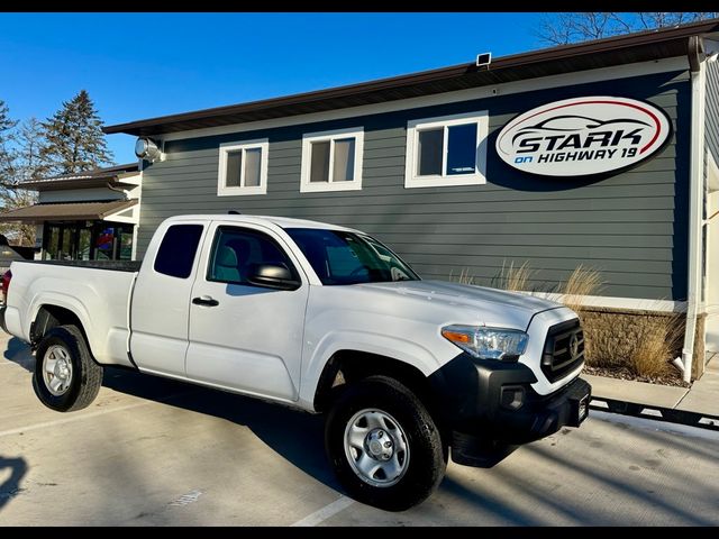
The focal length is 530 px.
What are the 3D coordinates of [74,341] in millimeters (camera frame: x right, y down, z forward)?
(-2636, 671, 4941)

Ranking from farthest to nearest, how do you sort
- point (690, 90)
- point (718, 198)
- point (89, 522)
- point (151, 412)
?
point (718, 198)
point (690, 90)
point (151, 412)
point (89, 522)

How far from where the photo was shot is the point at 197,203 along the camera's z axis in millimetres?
13539

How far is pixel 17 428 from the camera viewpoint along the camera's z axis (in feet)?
15.1

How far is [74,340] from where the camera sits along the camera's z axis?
16.2 ft

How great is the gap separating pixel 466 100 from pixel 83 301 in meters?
7.41

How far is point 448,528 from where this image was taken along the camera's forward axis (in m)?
3.08

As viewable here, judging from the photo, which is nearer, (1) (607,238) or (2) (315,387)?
(2) (315,387)

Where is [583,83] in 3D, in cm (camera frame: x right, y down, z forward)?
(364, -302, 866)

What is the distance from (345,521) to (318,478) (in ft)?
2.18

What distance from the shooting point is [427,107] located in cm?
1015

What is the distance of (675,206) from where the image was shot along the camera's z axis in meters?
7.83

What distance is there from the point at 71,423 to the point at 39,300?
1.33m

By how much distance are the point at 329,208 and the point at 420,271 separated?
8.19ft

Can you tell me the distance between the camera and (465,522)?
3154 millimetres

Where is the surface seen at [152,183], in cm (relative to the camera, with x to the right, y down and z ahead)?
(-564, -234, 1452)

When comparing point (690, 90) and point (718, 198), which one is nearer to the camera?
point (690, 90)

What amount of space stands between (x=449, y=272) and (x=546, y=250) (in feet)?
5.83

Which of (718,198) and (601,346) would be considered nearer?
(601,346)

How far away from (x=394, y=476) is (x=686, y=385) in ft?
18.3

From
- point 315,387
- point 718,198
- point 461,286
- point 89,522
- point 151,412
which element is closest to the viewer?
point 89,522

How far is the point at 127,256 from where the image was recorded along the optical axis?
603 inches

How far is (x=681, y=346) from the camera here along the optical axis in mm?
7543
